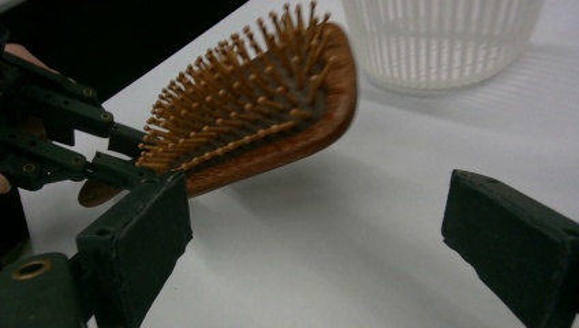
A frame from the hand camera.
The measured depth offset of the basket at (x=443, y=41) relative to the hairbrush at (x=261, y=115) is 5.2 cm.
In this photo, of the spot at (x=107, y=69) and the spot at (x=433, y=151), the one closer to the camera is the spot at (x=433, y=151).
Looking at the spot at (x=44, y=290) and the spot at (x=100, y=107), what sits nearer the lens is the spot at (x=44, y=290).
